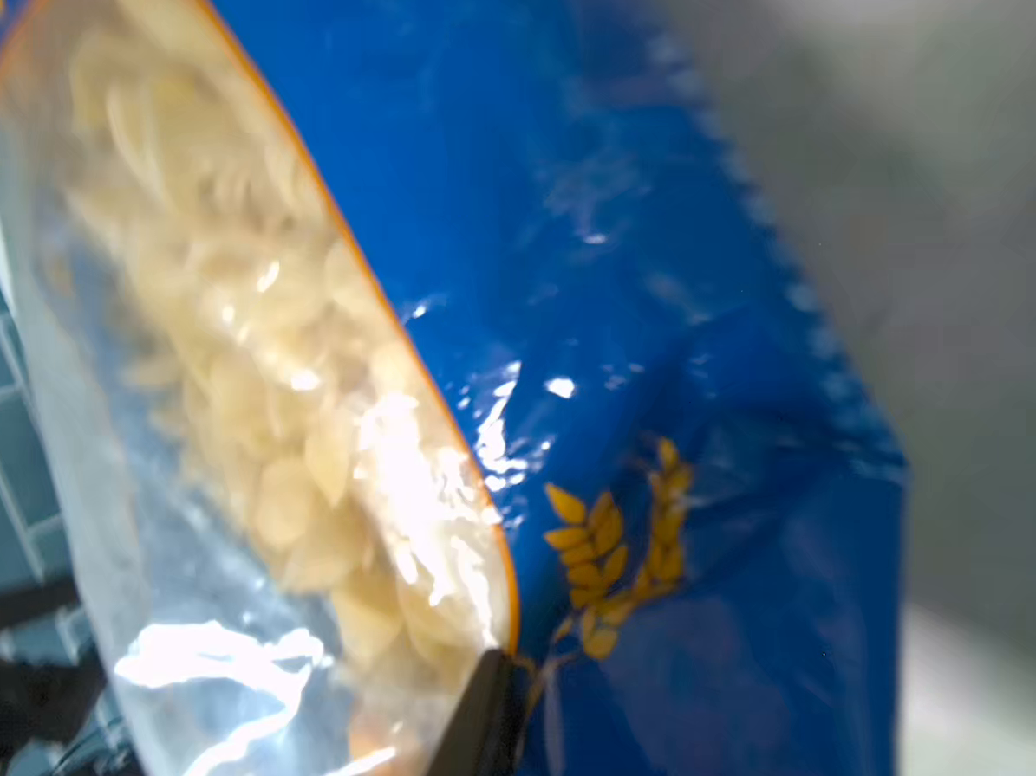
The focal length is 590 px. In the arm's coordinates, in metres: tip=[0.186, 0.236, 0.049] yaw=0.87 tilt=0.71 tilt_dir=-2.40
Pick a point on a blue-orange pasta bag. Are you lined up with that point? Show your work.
Blue-orange pasta bag: pixel (447, 392)
Spot straight below the gripper: (672, 557)
Error right in the picture ≈ -0.022 m
Error up in the picture ≈ 0.042 m
Picture right, in the arm's axes = (cos(yaw), sin(yaw)) = (cos(0.87), sin(0.87)) = (0.645, 0.764)
Picture up, in the arm's axes = (-sin(yaw), cos(yaw)) = (-0.764, 0.645)
Move = error right × picture right + error up × picture up = -0.022 × (0.645, 0.764) + 0.042 × (-0.764, 0.645) = (-0.046, 0.010) m
Target = tip + move = (0.186, 0.236) + (-0.046, 0.010) = (0.140, 0.246) m
Length of the move = √((-0.046)² + 0.010²) = 0.047 m
Lined up (within 0.02 m)? 0.047 ≥ 0.02, so no
